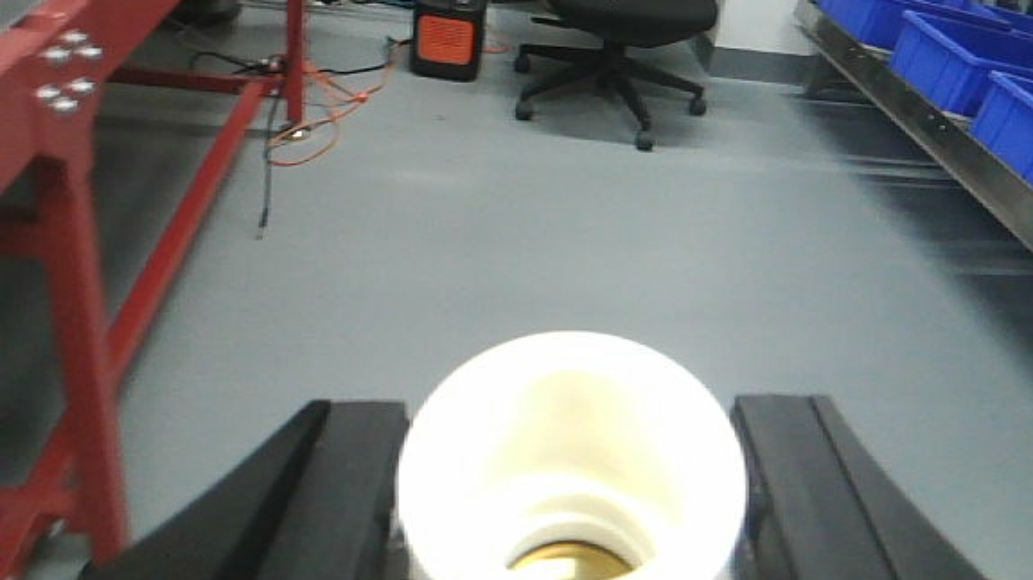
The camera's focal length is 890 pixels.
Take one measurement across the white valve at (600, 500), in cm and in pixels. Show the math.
Actual size ≈ 3.7 cm
Edge pixels: (396, 500), (748, 500)
Apparent size = 748 - 396 = 352 px
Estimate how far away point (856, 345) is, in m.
1.943
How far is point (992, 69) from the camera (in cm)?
212.3
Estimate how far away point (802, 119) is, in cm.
296.4
